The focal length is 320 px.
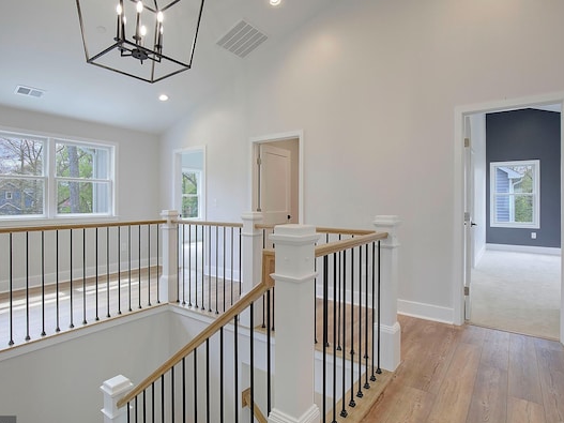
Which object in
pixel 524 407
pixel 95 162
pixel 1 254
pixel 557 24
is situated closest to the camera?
pixel 524 407

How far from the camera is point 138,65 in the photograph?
4024 millimetres

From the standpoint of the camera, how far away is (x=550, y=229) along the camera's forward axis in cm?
751

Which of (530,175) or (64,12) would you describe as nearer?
(64,12)

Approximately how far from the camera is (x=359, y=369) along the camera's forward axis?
7.28 ft

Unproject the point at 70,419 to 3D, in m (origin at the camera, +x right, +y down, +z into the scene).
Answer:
(-2.03, 1.99, 3.11)

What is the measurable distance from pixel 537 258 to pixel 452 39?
6.21 metres

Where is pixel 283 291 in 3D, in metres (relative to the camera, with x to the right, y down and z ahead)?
(0.01, 0.34, 1.38)

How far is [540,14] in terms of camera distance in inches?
108

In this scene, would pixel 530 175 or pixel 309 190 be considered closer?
pixel 309 190

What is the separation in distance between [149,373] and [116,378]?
66.2 inches

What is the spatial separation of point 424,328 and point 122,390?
8.59ft

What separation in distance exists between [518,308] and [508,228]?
5306 mm

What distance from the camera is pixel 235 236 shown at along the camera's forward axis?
487 cm

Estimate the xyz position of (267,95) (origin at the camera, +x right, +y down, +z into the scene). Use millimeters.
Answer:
(-204, -1606, 4479)

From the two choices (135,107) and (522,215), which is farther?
(522,215)

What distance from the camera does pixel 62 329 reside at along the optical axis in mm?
3210

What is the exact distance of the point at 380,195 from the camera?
3.57 meters

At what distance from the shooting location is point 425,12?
3.28m

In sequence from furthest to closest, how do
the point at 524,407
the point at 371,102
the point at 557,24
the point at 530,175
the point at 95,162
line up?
the point at 530,175
the point at 95,162
the point at 371,102
the point at 557,24
the point at 524,407

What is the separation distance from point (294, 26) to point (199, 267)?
13.0 feet

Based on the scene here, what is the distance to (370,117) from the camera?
142 inches

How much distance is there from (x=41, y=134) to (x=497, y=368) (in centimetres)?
596
